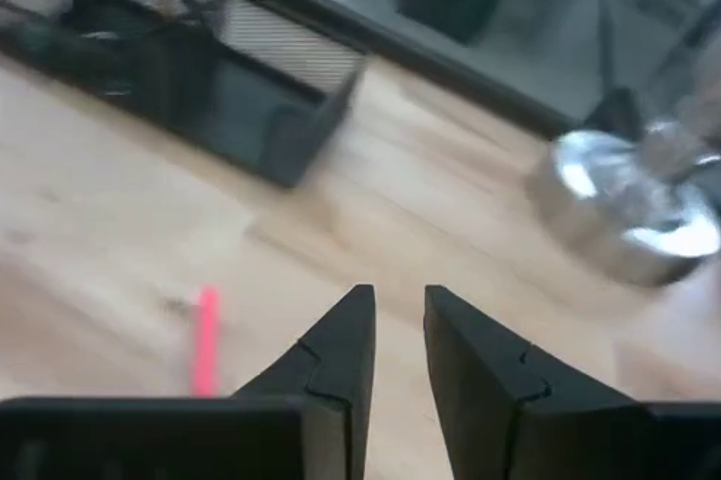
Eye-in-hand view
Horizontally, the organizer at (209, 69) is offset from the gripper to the left.
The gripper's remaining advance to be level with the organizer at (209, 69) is 24 centimeters.
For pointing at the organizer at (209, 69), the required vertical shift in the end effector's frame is up.
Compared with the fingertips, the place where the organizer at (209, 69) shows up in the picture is higher.
